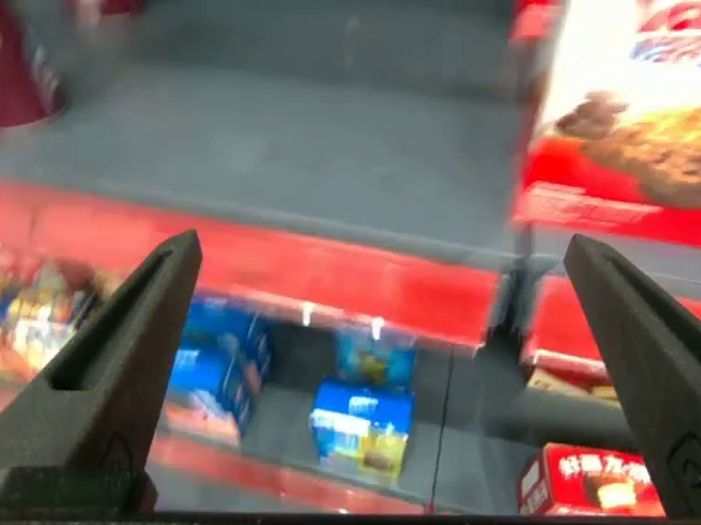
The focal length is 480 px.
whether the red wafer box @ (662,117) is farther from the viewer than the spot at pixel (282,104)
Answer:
nope
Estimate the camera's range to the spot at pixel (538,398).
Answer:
59.8 cm
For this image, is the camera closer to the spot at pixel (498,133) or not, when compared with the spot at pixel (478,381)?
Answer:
yep
